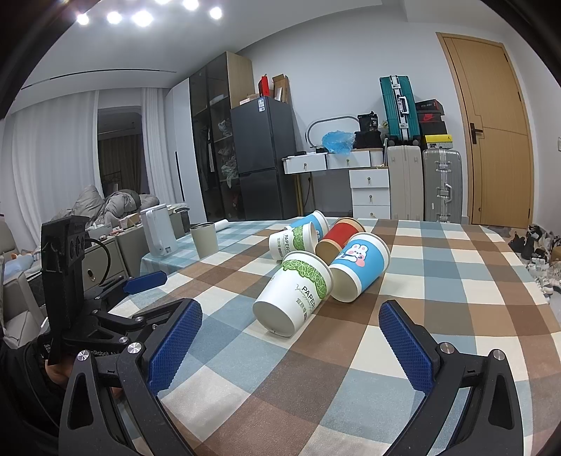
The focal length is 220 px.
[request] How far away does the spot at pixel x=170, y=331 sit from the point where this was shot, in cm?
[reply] The spot at pixel x=170, y=331 sits about 6.8 centimeters away.
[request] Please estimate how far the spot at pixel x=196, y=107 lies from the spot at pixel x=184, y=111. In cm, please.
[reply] Straight line: 40.4 centimeters.
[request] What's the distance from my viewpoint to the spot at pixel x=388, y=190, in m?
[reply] 1.840 meters from the camera.
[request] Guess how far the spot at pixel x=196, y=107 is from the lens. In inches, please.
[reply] Estimated at 122.4 inches.
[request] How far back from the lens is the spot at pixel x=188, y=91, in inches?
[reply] 120.5 inches, roughly.
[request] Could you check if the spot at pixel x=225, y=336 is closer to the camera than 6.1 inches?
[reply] No
